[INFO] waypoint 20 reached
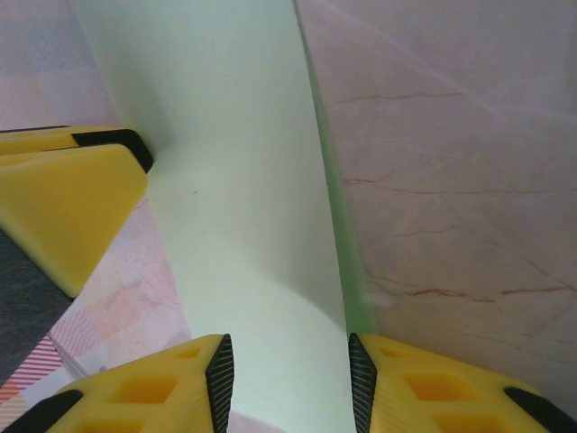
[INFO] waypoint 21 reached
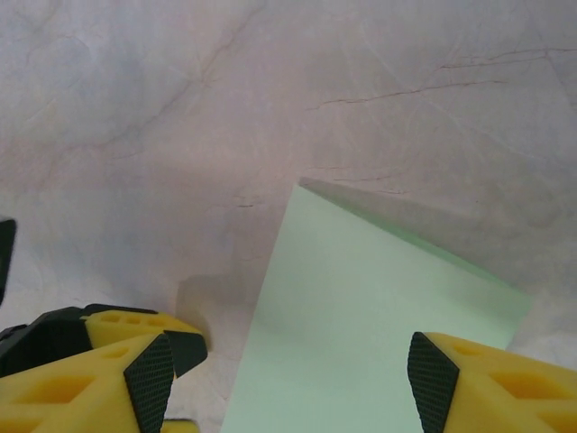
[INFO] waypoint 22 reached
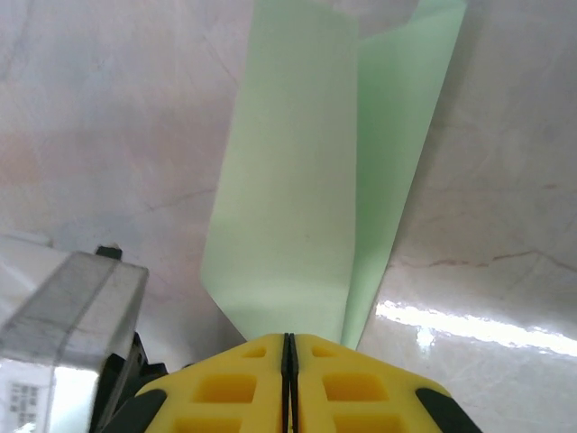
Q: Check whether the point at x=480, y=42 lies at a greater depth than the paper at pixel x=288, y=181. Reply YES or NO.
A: NO.
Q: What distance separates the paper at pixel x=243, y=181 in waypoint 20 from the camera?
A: 102 mm.
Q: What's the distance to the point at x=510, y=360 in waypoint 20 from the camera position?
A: 69 mm.
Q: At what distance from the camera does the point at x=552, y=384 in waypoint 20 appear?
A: 65 mm.
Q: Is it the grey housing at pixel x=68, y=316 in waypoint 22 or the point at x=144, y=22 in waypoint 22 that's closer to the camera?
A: The grey housing at pixel x=68, y=316 in waypoint 22.
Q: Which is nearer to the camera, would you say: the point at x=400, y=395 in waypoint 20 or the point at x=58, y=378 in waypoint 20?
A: The point at x=400, y=395 in waypoint 20.
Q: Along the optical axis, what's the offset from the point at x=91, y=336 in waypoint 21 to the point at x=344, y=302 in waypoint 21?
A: -33 mm.
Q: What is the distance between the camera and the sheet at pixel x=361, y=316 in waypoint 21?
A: 145 mm.
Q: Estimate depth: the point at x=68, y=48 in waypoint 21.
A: 261 mm.
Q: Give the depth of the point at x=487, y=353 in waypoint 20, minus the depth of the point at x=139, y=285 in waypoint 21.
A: -159 mm.
